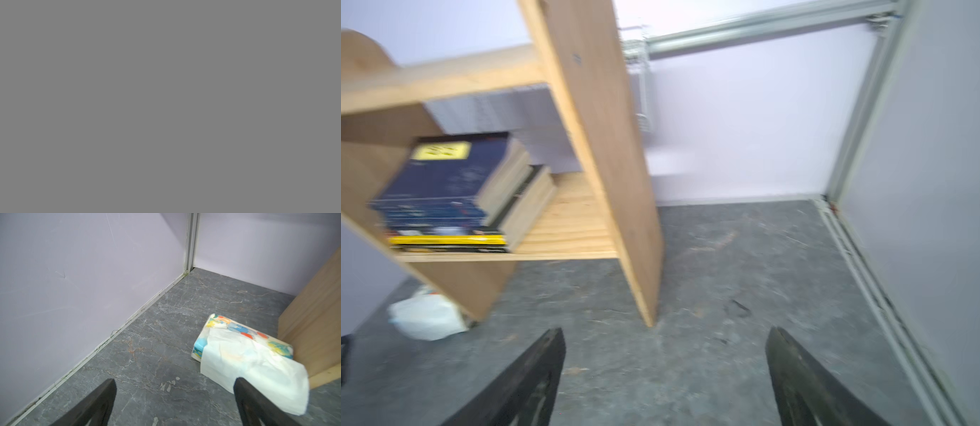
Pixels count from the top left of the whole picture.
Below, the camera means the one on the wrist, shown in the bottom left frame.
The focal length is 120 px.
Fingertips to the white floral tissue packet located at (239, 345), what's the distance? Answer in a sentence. The straight-line distance between the gripper tips and the white floral tissue packet located at (239, 345) is 13.7 centimetres.
